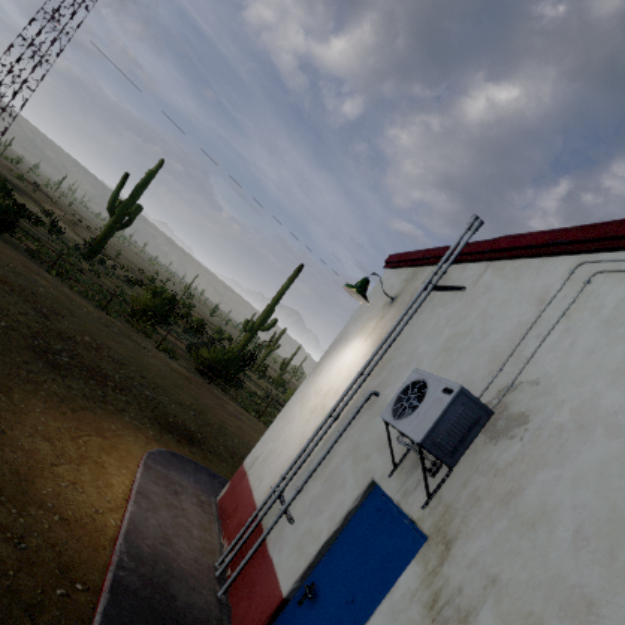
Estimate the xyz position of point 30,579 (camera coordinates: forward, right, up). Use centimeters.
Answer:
(362, -227, -216)

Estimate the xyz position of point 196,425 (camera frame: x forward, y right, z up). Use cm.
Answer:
(1121, -277, -277)

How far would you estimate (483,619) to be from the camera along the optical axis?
8.26ft

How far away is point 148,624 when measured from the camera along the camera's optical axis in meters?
3.93

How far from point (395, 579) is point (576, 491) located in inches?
59.5

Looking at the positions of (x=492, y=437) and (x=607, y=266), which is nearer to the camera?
(x=492, y=437)

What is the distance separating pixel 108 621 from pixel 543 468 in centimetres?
359

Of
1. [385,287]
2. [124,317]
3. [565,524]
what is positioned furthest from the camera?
[124,317]

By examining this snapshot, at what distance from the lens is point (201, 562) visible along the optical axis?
215 inches

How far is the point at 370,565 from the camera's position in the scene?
3679 millimetres

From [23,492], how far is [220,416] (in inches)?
384

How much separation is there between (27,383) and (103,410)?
4.66 feet

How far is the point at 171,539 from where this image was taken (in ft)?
18.2

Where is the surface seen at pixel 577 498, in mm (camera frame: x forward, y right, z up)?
(2586, 1504, -1064)

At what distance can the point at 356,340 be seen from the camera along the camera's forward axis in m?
7.15

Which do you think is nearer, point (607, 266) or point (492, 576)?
point (492, 576)

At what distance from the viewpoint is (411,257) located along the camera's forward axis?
725cm

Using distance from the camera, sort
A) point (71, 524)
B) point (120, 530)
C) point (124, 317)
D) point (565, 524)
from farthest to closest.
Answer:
point (124, 317) → point (120, 530) → point (71, 524) → point (565, 524)

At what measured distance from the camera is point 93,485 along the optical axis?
18.7 ft

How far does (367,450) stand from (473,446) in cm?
145

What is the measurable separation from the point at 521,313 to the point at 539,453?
1.55 m

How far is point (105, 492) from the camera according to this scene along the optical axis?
225 inches

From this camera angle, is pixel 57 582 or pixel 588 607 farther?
pixel 57 582
